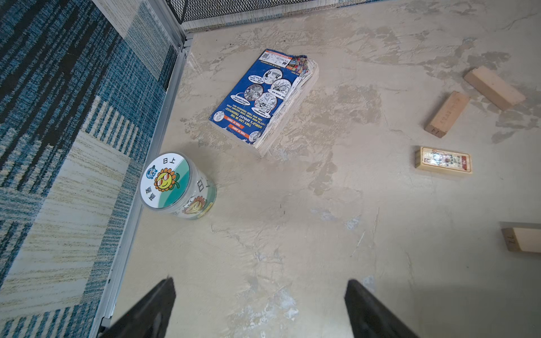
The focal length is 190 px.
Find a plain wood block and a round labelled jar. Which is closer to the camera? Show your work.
Plain wood block: pixel (455, 103), depth ≈ 29.3 cm
Round labelled jar: pixel (177, 190), depth ≈ 25.3 cm
Depths: 25.3 < 29.3
Closer to the camera: round labelled jar
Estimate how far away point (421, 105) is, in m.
0.319
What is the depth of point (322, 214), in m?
0.287
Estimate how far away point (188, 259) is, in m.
0.303
